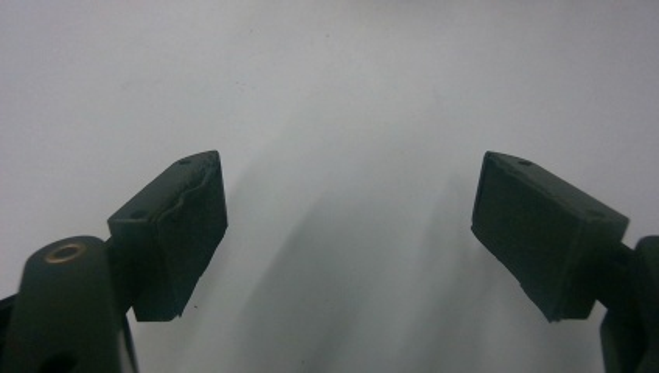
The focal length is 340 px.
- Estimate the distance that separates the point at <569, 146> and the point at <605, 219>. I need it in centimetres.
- approx. 6 centimeters
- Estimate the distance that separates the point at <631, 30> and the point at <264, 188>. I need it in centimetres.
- approx. 16 centimeters
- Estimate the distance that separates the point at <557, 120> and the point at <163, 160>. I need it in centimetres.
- approx. 16 centimeters
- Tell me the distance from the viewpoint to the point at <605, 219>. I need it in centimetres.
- approx. 7 centimeters
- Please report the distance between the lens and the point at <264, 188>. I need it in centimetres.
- approx. 13 centimeters
